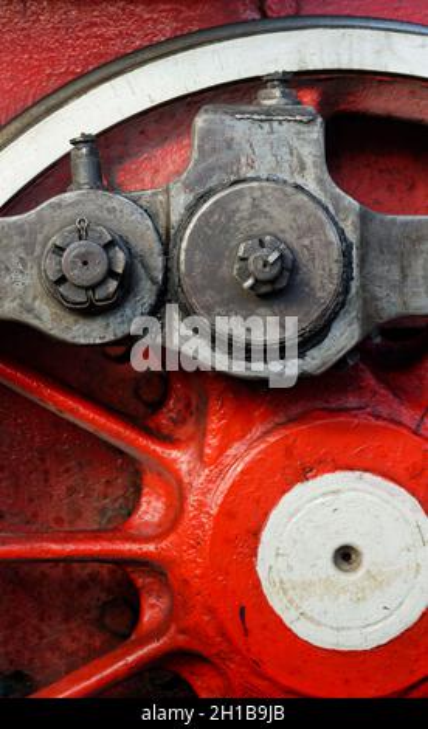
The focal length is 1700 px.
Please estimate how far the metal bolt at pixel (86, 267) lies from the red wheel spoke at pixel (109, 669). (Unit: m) 0.49 meters
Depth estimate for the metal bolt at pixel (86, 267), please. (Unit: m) 1.73 meters
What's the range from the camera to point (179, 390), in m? 2.02 meters
